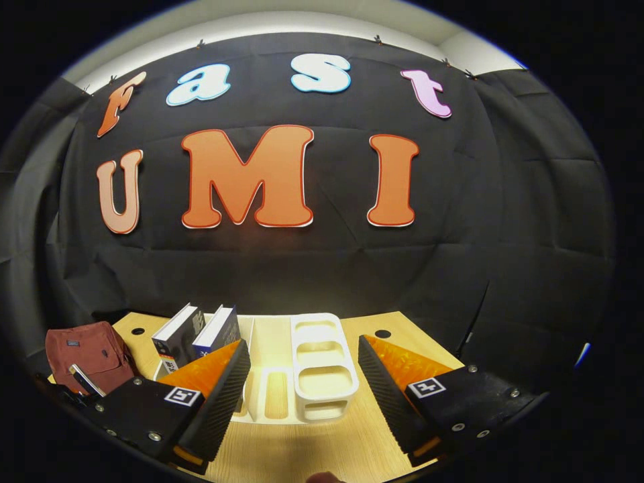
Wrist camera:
Prompt: between the spot at pixel (x=355, y=149) and the spot at pixel (x=347, y=300) which is further from camera
Response: The spot at pixel (x=347, y=300).

Prompt: between the spot at pixel (x=443, y=327) and the spot at pixel (x=138, y=350) which is further from camera
Response: The spot at pixel (x=443, y=327).

Prompt: distance from camera to the spot at pixel (x=287, y=117)? No need to be exact.
Response: 48 centimeters.

Prompt: How far off is the spot at pixel (x=290, y=241) from whoever took this picture? No need to be exact.
Response: 57 centimeters.

Prompt: What is the Euclidean distance between the spot at pixel (x=355, y=149) and the spot at pixel (x=287, y=117)? No need to be exact.
Response: 20 centimeters.

Prompt: Find the real distance, not the image one, between the spot at pixel (x=443, y=327) and the spot at pixel (x=290, y=241). No need to be exact.
Response: 79 centimeters.

Prompt: How far off is the spot at pixel (x=250, y=190) from whoever took this picture? No need to be exact.
Response: 51 centimeters.

Prompt: I'm wondering how far the spot at pixel (x=250, y=190) is from the spot at pixel (x=138, y=350). No need to be exact.
Response: 65 centimeters.

